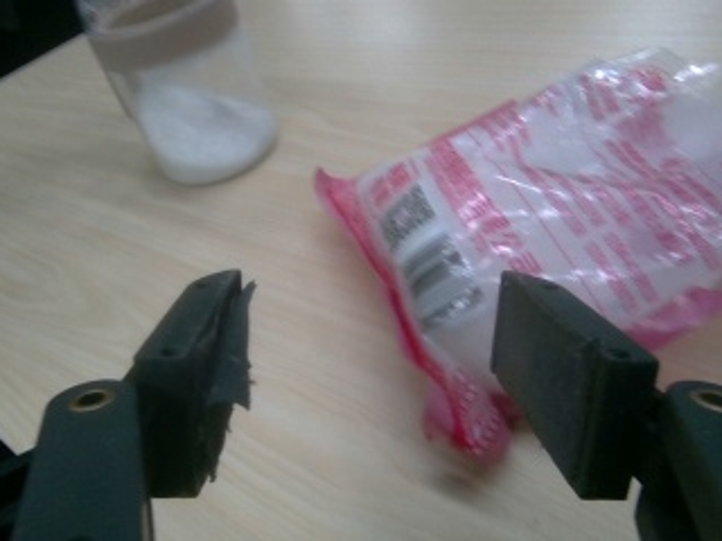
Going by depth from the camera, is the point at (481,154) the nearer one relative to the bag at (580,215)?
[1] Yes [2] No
2
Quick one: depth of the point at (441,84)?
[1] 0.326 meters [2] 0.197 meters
1
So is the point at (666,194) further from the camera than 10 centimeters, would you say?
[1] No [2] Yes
2
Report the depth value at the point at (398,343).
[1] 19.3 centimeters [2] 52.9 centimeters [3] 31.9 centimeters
1
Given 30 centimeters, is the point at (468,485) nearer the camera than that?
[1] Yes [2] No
1
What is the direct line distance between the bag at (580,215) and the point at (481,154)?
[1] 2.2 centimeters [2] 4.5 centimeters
2
